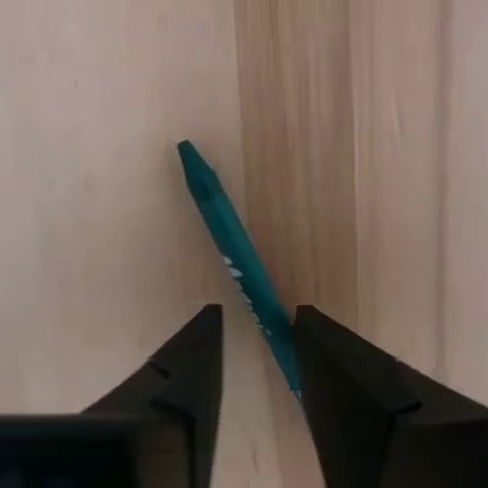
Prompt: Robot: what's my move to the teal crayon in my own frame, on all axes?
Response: left 9mm, up 22mm, forward 6mm

